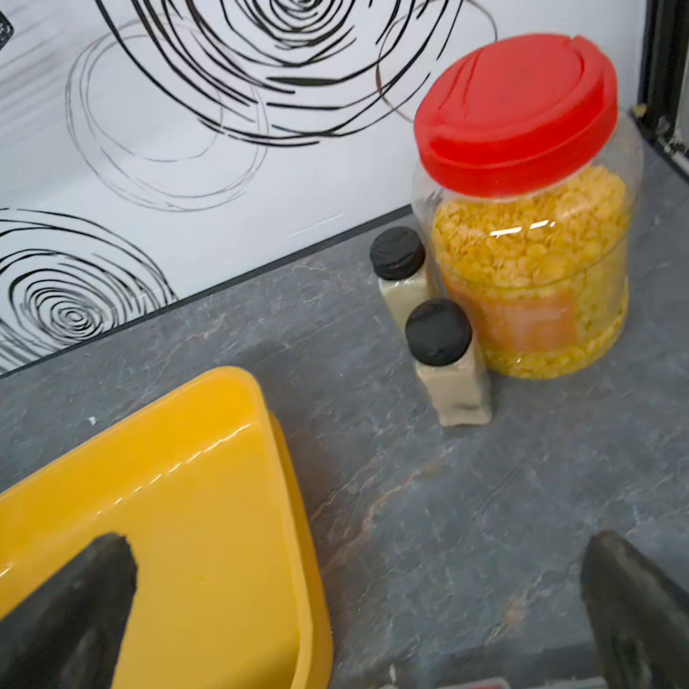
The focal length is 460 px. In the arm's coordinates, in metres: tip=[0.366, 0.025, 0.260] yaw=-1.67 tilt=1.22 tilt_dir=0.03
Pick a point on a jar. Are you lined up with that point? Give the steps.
Jar: at (529, 144)
Spot straight below the gripper: (500, 677)
Offset right in the picture ≈ 0.072 m
Offset up in the picture ≈ 0.177 m
Picture right, in the arm's axes = (cos(yaw), sin(yaw)) = (cos(-1.67), sin(-1.67)) = (-0.099, -0.995)
Picture up, in the arm's axes = (-sin(yaw), cos(yaw)) = (0.995, -0.099)
Move = offset right × picture right + offset up × picture up = 0.072 × (-0.099, -0.995) + 0.177 × (0.995, -0.099) = (0.169, -0.089) m
Target = tip + move = (0.366, 0.025) + (0.169, -0.089) = (0.535, -0.064) m
Length of the move = √(0.169² + (-0.089)²) = 0.191 m
Lined up (within 0.02 m)? 0.191 ≥ 0.02, so no
